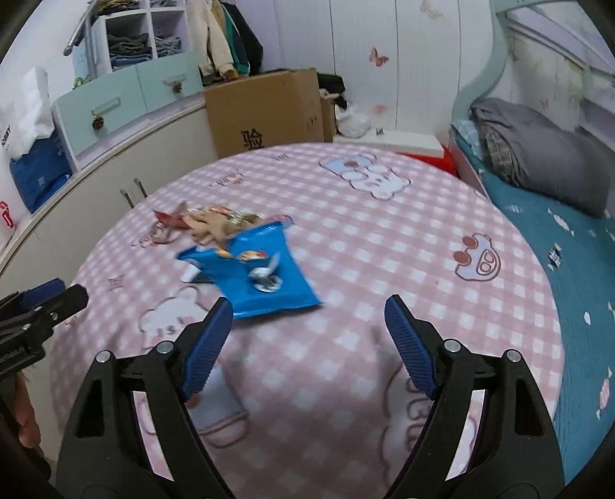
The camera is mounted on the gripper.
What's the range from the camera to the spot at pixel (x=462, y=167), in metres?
1.063
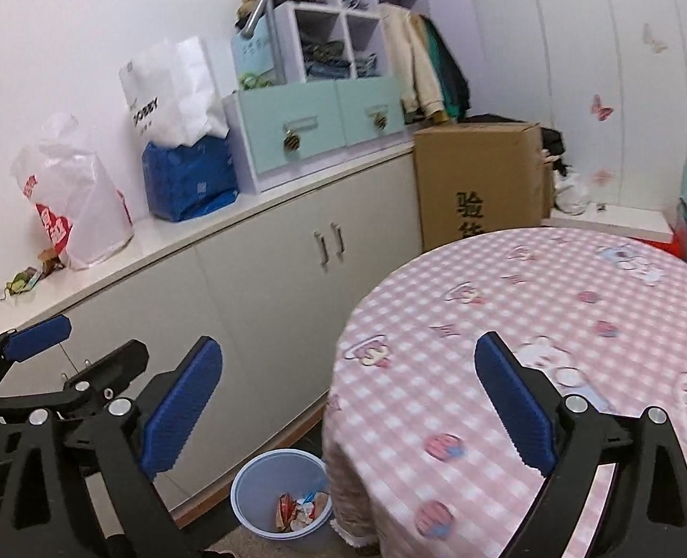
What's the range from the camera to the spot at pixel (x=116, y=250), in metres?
0.654
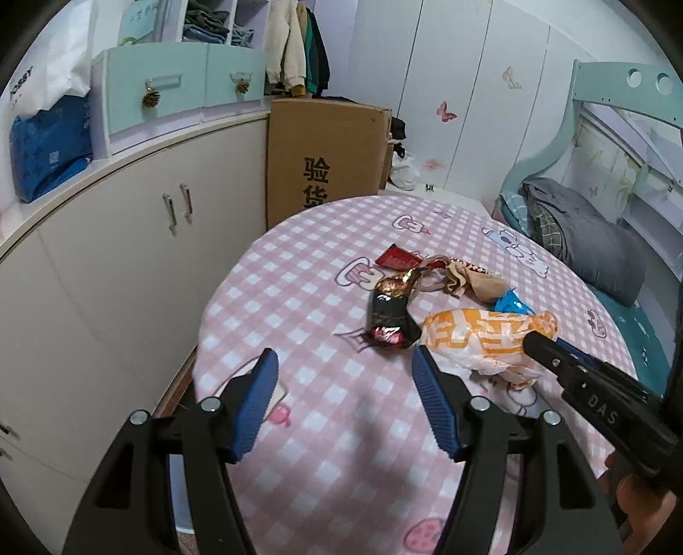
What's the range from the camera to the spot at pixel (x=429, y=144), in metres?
1.371
